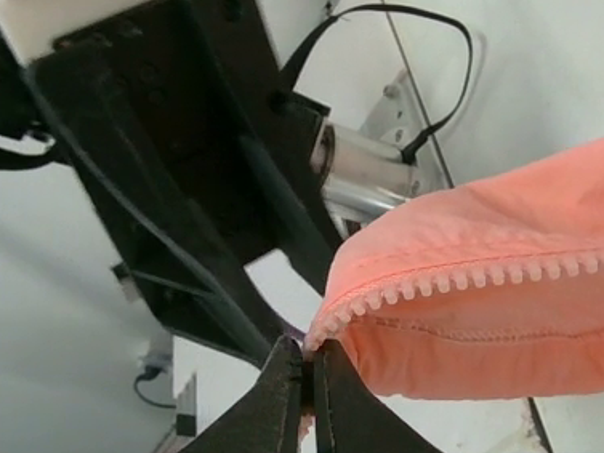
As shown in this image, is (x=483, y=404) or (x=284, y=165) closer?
(x=284, y=165)

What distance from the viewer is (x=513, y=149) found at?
0.402m

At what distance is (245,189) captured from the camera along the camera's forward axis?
218mm

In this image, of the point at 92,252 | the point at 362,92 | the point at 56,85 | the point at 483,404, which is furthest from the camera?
the point at 92,252

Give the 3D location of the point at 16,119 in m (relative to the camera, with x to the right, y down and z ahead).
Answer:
(-0.113, -0.042, 0.253)

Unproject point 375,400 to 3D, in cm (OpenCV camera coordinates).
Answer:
(1.2, 2.8, 10.0)

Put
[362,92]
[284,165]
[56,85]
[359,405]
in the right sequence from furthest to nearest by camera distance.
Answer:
[362,92] → [284,165] → [56,85] → [359,405]

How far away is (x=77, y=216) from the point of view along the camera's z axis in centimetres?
100.8

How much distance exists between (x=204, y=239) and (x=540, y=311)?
10.2 cm

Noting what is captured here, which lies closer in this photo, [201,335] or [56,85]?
[56,85]

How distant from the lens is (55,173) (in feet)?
3.095

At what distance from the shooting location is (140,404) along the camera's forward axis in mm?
1418

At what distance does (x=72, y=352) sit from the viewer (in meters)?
1.255

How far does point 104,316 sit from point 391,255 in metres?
1.130

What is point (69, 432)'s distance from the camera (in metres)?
1.451

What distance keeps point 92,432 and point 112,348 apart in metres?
0.333

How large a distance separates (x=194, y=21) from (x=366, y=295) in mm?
109

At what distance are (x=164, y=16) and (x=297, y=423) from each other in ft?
0.484

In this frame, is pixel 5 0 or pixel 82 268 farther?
pixel 82 268

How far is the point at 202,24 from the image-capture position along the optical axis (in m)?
0.196

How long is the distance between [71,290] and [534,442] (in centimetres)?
96.6

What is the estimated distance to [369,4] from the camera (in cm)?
64.1

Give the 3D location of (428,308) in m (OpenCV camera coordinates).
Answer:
(0.034, 0.022, 0.169)
